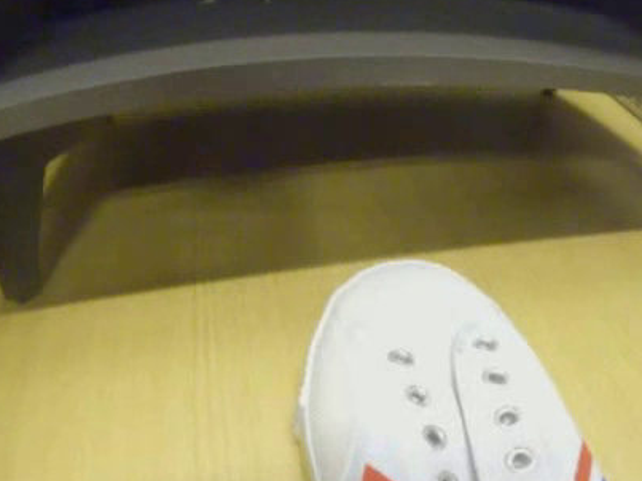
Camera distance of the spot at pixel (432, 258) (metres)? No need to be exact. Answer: 0.28
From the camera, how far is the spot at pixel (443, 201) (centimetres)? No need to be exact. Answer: 32
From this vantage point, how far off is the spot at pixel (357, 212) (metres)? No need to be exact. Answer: 0.31
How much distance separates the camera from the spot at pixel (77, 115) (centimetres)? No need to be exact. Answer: 17
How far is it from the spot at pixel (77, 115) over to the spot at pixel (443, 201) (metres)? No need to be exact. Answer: 0.23
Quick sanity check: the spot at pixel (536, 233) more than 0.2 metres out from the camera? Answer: Yes
